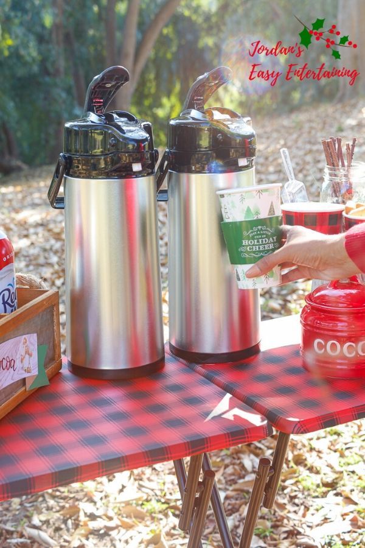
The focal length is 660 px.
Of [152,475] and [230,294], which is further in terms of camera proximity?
[152,475]

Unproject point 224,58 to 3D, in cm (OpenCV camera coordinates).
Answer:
(80, -412, 1259)

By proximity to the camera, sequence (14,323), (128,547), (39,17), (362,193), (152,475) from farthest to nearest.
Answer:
(39,17) → (152,475) → (128,547) → (362,193) → (14,323)

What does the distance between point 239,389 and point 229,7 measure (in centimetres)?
1253

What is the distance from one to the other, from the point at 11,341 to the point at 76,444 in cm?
21

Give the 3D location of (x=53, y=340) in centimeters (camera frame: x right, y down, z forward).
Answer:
(-24, 12, 124)

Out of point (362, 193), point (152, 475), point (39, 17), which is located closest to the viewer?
point (362, 193)

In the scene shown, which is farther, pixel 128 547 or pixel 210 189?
pixel 128 547

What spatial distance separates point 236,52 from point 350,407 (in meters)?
11.9

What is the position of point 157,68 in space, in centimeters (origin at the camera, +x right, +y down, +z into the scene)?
(-43, -356, 1138)

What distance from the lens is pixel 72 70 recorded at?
35.7 feet

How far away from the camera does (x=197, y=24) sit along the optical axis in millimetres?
11797

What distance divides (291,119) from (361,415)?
24.7ft

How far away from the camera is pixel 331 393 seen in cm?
112

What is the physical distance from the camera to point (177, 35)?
11.4 metres

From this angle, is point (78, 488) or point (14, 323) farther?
point (78, 488)

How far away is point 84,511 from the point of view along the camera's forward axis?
2.18 metres

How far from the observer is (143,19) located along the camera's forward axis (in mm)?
10398

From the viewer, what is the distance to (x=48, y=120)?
10.5 meters

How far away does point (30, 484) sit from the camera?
0.90m

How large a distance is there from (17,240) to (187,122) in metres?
3.99

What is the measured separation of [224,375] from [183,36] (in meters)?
11.0

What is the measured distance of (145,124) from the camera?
1185mm
